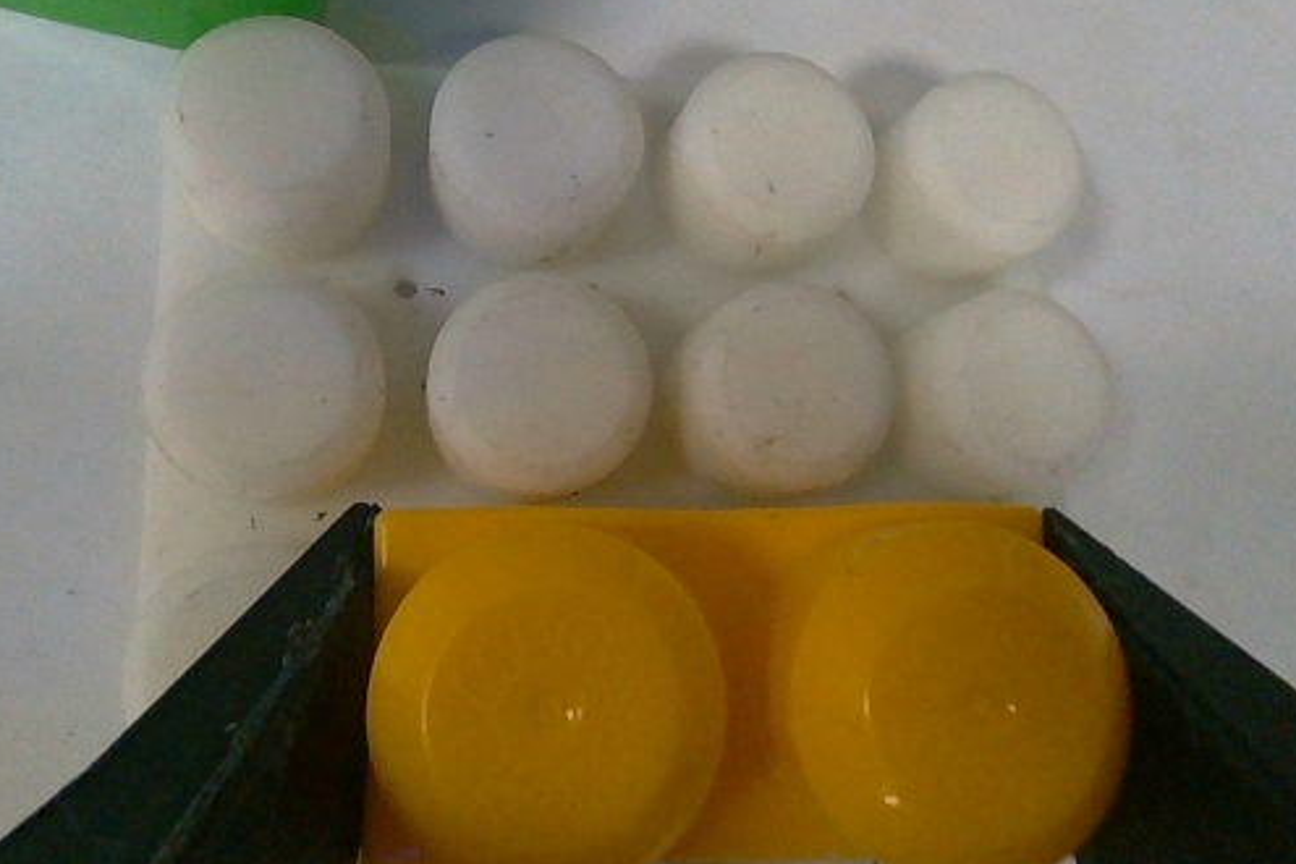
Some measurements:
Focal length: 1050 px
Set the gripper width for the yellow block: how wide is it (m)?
0.028 m.
